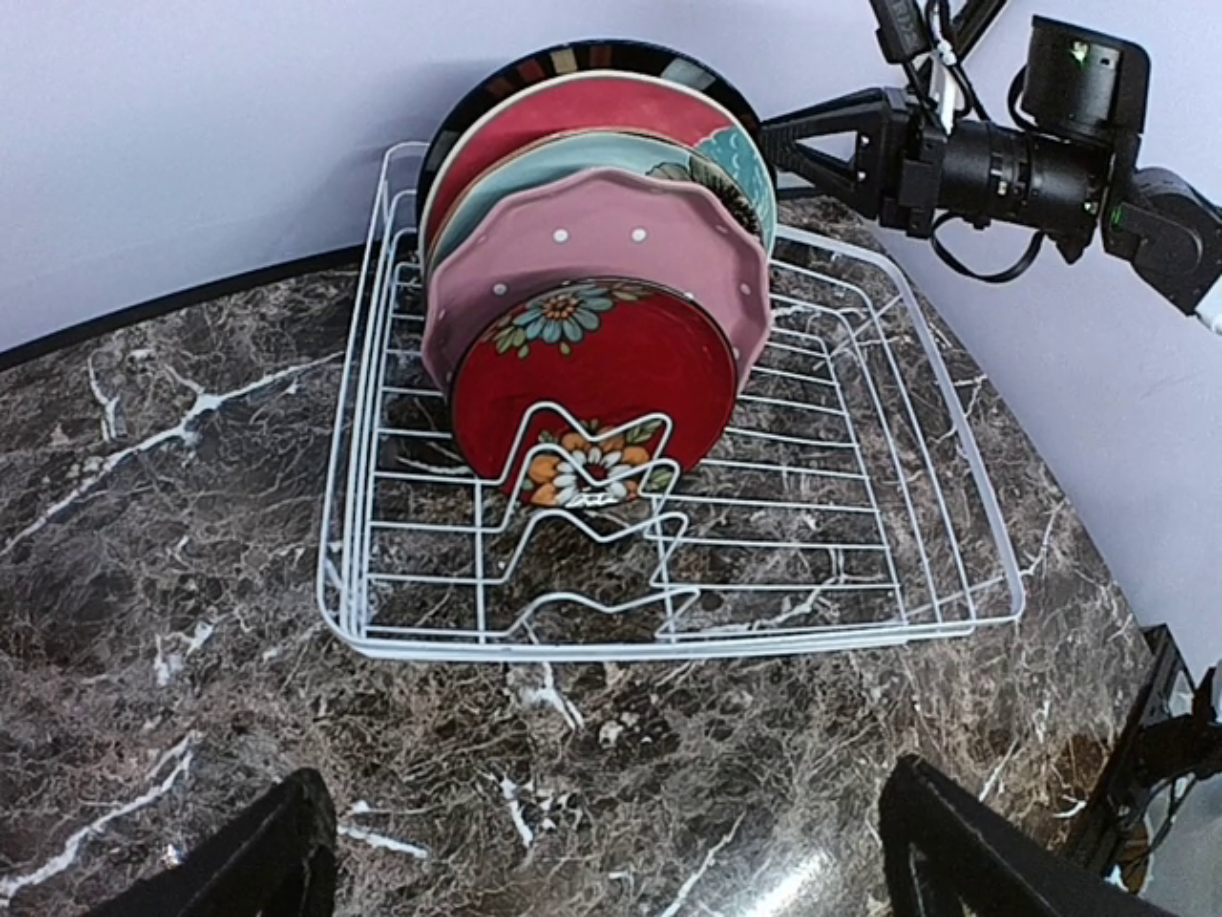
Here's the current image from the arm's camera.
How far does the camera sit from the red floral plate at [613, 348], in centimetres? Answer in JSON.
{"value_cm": 33.7}
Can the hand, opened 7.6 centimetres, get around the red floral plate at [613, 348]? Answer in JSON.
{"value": false}
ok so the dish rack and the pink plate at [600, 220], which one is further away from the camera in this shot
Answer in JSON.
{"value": "dish rack"}
